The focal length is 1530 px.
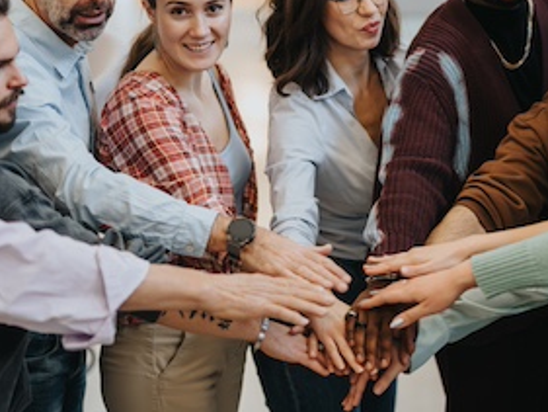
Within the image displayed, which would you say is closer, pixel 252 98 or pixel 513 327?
pixel 513 327

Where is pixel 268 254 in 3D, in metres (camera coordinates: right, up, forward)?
(-0.01, -0.08, 2.51)

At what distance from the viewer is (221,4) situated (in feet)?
8.73

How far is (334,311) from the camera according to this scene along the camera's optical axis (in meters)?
2.58

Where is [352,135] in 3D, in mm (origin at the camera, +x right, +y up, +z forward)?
(143, 128, 2786)

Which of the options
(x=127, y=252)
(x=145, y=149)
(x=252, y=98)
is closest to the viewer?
(x=127, y=252)

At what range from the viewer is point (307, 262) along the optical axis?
2590mm

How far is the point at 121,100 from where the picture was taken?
103 inches

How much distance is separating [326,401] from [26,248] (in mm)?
867

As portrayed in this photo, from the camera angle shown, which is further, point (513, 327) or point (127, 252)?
point (513, 327)

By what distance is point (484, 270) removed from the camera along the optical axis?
2256mm

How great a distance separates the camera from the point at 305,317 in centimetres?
250

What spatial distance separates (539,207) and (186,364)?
648 millimetres

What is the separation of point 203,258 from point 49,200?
35cm

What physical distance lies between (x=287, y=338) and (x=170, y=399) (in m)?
0.22

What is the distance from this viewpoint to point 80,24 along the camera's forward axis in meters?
2.61

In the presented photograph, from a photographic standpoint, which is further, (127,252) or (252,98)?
(252,98)

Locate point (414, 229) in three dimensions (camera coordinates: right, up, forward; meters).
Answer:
(0.24, -0.04, 2.55)

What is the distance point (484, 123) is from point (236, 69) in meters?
5.79

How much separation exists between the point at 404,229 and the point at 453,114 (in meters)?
0.24

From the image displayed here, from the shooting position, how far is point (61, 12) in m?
2.61

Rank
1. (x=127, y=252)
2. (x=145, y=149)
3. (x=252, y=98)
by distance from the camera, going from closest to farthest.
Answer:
(x=127, y=252) < (x=145, y=149) < (x=252, y=98)

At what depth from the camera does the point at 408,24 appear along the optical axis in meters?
8.76
